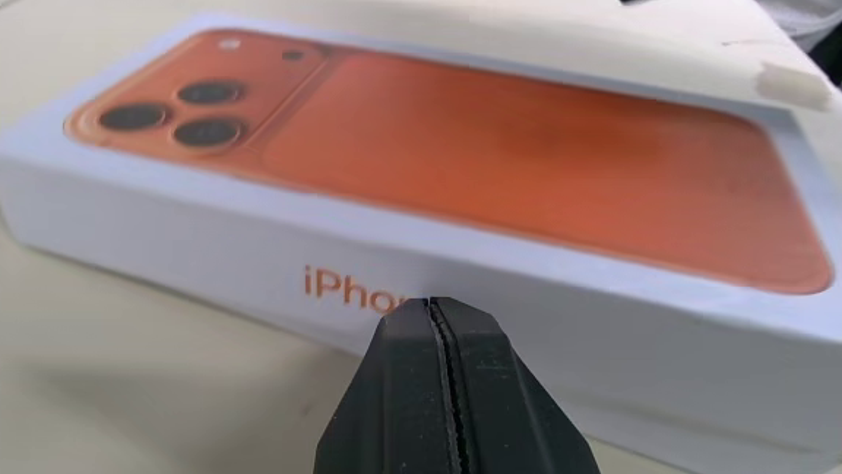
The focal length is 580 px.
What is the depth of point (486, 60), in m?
0.159
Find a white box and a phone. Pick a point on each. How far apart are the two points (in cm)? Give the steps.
White box: pixel (689, 366), depth ≈ 9.5 cm
Phone: pixel (683, 196), depth ≈ 11.3 cm
Difference in the image plane ≈ 3.2 cm
Depth difference = 11.3 - 9.5 = 1.8 cm
Straight-line distance = sqrt(difference in the image plane^2 + depth difference^2) = sqrt(3.2^2 + 1.8^2) = 3.7 cm
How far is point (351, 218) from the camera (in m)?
0.101
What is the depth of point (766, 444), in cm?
10.3
